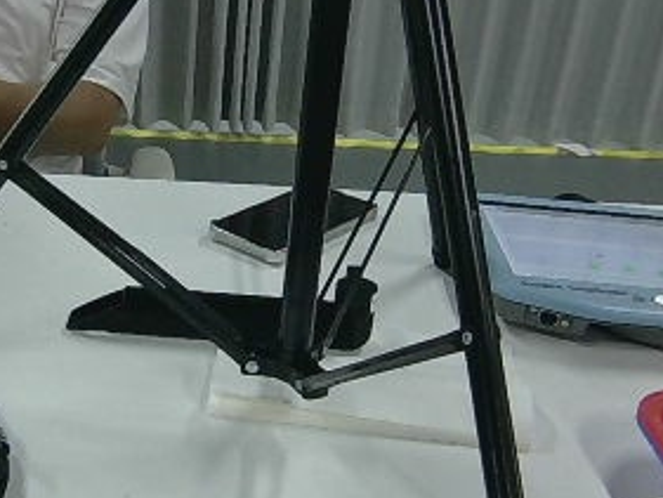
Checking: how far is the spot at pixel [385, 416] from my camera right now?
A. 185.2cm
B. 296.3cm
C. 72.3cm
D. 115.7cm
C.
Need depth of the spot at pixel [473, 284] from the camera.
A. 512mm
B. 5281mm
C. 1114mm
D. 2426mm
A.
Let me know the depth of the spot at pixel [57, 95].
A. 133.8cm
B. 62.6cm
B.
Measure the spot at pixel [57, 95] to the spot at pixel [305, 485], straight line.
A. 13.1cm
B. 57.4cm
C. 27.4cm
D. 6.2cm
C.
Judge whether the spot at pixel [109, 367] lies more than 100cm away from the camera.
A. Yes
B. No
B.
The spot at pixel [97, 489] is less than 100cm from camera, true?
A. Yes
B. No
A.
